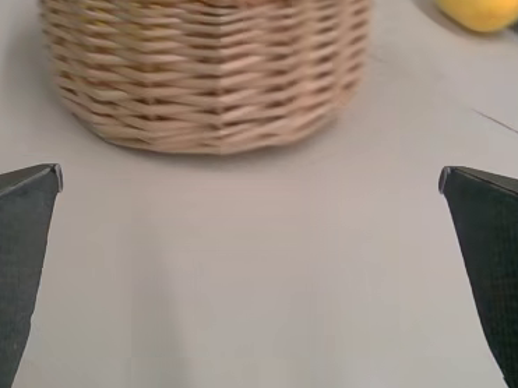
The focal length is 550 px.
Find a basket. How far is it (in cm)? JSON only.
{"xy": [182, 59], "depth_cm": 25.9}
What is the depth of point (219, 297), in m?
0.24
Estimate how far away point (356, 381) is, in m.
0.21
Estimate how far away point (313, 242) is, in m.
0.27
